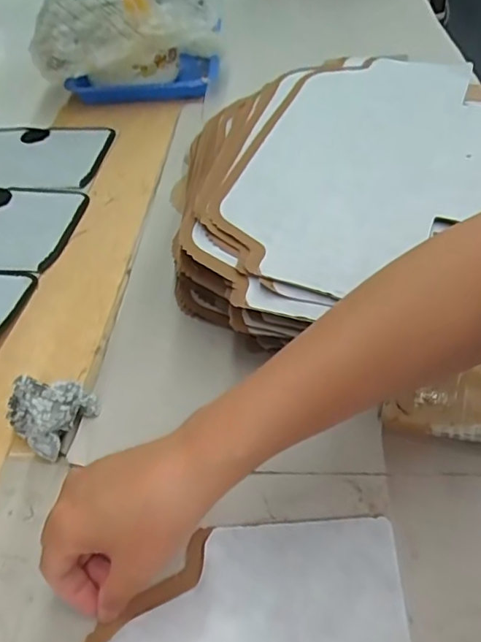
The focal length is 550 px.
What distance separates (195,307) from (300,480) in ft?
0.603

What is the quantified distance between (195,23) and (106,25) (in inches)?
4.50

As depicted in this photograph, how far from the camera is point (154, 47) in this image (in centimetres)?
72.7

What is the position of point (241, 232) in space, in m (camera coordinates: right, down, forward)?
(0.001, -0.071, 0.444)

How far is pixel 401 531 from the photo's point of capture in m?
0.335

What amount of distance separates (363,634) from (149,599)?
125mm

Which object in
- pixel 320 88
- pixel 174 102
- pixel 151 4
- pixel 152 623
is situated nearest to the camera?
pixel 152 623

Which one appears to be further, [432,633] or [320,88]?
[320,88]

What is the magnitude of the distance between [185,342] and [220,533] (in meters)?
0.175

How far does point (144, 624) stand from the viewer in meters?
0.317

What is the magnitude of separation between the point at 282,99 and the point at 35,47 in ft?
1.107

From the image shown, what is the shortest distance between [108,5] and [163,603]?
628 mm

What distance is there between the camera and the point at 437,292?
276 mm

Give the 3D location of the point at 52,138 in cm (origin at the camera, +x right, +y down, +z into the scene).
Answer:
(-24.5, -23.8, 72.4)

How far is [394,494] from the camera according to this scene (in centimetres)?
35.2

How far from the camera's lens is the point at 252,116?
0.603 m

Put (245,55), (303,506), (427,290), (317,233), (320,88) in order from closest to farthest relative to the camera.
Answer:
1. (427,290)
2. (303,506)
3. (317,233)
4. (320,88)
5. (245,55)

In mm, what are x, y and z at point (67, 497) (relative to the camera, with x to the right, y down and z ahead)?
(-93, 95, 298)

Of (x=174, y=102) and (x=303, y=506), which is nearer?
(x=303, y=506)

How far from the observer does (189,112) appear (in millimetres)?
727

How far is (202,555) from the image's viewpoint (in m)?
0.342

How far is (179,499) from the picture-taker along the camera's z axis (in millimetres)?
270

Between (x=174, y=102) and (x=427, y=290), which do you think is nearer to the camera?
(x=427, y=290)
